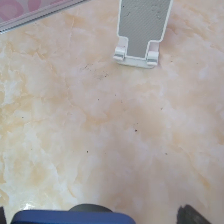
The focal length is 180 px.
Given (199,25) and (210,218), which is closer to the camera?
(210,218)

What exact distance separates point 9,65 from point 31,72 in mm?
48

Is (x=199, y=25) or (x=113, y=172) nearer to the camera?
(x=113, y=172)

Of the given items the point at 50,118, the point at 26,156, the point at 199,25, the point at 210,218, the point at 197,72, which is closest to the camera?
the point at 210,218

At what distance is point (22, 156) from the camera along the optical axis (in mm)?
241

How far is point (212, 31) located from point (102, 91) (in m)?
0.208

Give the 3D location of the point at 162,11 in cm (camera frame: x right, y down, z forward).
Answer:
(6.2, -12.0, 24.2)

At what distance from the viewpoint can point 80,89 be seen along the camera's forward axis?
0.926ft

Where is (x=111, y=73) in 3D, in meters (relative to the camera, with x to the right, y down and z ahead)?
(-0.003, -0.058, 0.294)

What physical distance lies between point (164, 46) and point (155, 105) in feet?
0.344

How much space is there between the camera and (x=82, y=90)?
11.09 inches

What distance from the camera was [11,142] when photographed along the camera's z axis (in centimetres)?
24.8

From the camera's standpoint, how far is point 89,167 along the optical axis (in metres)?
0.237

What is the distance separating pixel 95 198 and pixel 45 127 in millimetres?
117

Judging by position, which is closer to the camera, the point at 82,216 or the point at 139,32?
the point at 82,216

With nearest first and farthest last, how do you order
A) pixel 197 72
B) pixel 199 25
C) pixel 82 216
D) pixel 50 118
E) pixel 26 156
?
pixel 82 216, pixel 26 156, pixel 50 118, pixel 197 72, pixel 199 25

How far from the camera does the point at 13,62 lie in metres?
0.304

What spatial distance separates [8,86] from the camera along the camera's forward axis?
28.5 centimetres

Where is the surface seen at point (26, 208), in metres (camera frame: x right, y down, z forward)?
(-0.110, 0.115, 0.216)

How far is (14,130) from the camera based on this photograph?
0.255 meters

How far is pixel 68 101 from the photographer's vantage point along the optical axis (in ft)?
0.900

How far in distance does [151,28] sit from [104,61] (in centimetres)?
8.6
